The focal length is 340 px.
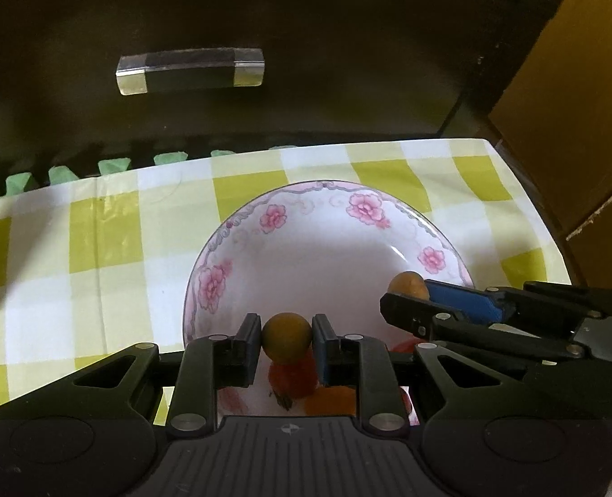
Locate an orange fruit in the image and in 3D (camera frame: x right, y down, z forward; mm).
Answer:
(329, 400), at (12, 77, 159)

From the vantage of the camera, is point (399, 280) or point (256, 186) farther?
point (256, 186)

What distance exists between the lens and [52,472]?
0.118ft

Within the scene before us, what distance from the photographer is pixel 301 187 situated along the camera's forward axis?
21.5cm

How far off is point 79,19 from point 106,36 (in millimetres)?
22

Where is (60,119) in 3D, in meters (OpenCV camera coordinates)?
(-0.172, -0.091, 0.178)

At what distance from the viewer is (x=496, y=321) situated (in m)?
0.150

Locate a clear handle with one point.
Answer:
[192,71]

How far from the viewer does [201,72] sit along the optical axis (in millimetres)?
172

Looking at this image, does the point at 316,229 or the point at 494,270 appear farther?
the point at 494,270

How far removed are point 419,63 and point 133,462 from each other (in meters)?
0.275

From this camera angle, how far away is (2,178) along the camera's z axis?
0.193m

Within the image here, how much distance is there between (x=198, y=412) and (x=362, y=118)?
0.255m

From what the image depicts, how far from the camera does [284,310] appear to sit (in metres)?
0.202

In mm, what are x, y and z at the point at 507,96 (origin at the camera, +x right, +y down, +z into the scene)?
(517, -381, 680)

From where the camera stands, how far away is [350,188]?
22.4cm

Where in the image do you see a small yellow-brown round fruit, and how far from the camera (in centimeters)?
(286, 337), 14.0 centimeters

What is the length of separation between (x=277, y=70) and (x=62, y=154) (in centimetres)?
17.6

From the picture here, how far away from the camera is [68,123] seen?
7.25 inches

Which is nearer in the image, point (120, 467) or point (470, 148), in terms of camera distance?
point (120, 467)
